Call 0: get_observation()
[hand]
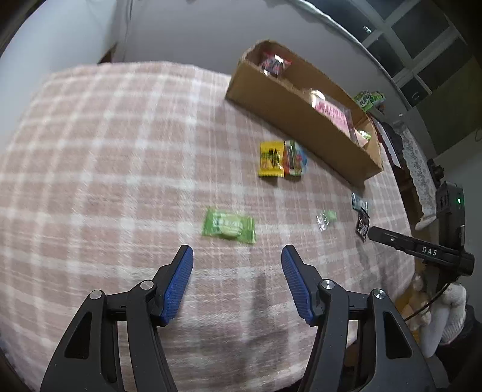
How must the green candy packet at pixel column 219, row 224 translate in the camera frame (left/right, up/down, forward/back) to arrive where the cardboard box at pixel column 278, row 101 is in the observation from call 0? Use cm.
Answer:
6.4 to the right / 13.8 up / 3.7 forward
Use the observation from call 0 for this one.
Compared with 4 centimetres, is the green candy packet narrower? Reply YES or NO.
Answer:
YES
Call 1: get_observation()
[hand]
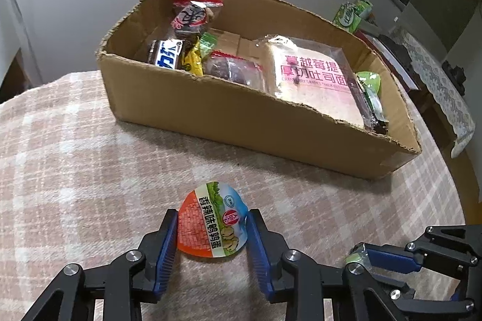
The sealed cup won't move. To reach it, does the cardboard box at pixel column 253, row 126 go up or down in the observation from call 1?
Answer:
down
